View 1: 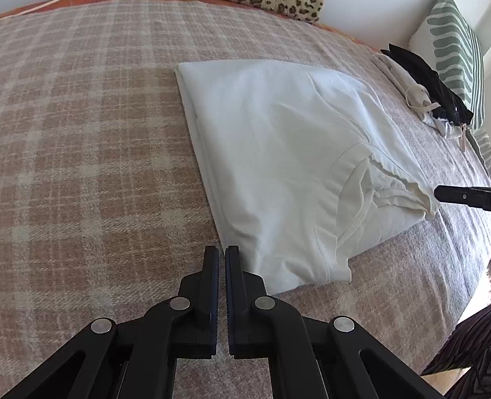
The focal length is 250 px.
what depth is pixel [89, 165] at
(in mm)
138
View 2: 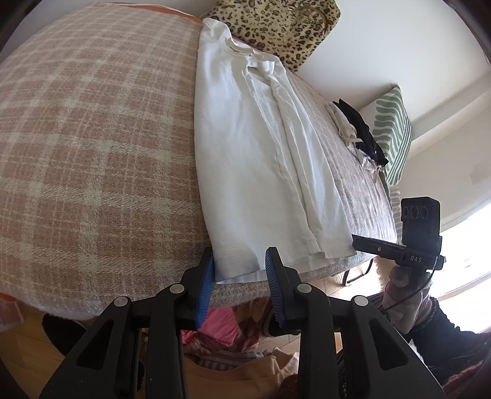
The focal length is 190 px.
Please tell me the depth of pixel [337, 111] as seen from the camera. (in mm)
522
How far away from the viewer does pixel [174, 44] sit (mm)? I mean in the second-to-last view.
232
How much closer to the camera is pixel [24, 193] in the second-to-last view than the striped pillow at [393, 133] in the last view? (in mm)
636
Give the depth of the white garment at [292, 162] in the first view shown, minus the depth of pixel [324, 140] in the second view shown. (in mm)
-202
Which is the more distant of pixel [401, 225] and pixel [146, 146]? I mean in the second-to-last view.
pixel [401, 225]
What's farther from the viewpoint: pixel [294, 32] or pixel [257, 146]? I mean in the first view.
pixel [294, 32]
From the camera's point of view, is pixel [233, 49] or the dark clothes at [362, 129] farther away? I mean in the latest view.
dark clothes at [362, 129]
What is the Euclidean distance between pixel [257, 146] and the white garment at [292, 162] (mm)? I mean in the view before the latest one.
26
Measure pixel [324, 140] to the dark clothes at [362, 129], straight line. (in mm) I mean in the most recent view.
245
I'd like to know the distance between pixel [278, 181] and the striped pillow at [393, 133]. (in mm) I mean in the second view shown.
1004
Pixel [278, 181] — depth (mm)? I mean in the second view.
187
